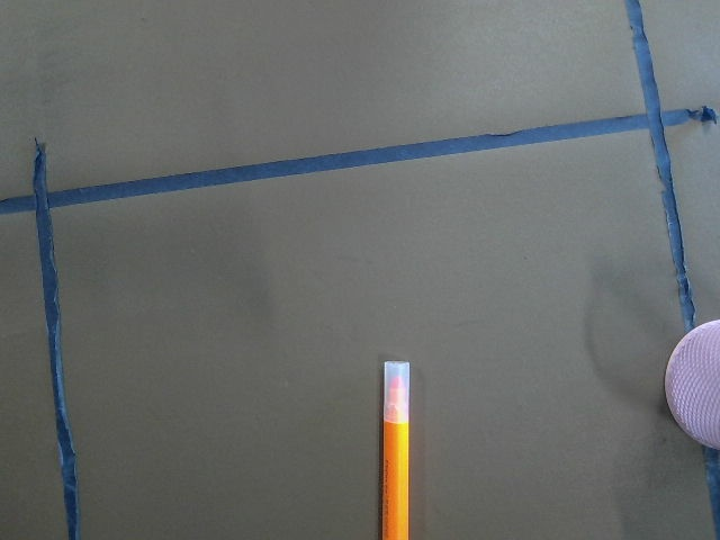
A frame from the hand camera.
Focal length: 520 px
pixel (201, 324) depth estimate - 33.1 cm
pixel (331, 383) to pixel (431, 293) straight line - 8.5 cm
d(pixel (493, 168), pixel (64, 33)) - 29.5 cm
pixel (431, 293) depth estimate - 33.4 cm
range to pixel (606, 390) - 33.1 cm
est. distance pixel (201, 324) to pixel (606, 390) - 26.0 cm
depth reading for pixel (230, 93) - 34.1 cm
